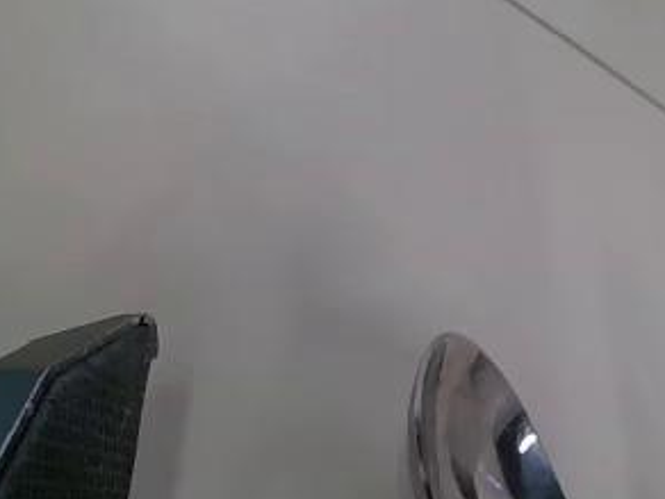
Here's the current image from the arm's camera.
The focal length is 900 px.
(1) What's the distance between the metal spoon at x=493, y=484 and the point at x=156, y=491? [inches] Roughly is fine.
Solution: 2 inches
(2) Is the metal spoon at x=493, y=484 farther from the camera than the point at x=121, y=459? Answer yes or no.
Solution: yes
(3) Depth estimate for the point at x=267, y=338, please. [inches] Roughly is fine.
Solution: 5 inches
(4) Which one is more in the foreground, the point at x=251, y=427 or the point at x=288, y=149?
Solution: the point at x=251, y=427
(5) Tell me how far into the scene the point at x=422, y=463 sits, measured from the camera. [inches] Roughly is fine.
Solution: 5 inches
